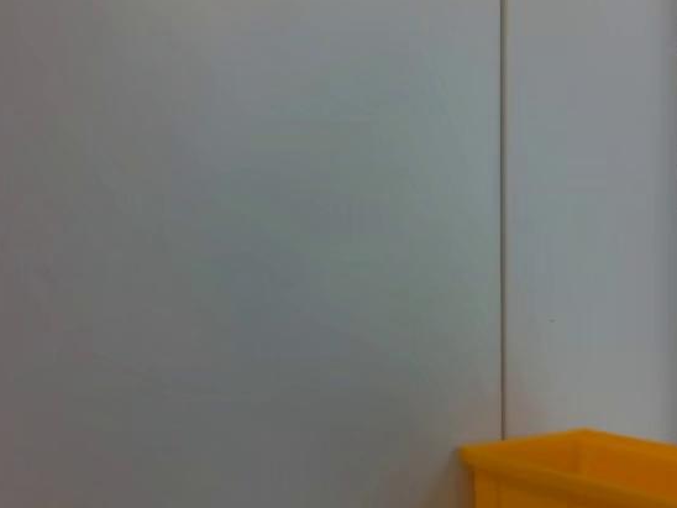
Behind pixel (184,67), at a greater camera distance, sits pixel (387,381), by 95mm.
Behind pixel (226,326), at a greater camera distance, sits pixel (494,383), by 163mm.
Measured from the camera, pixel (235,470) is 435mm away.
Pixel (164,106) appears at a camera distance of 411mm.
In this image, the depth of pixel (195,167) is roughly 422mm.
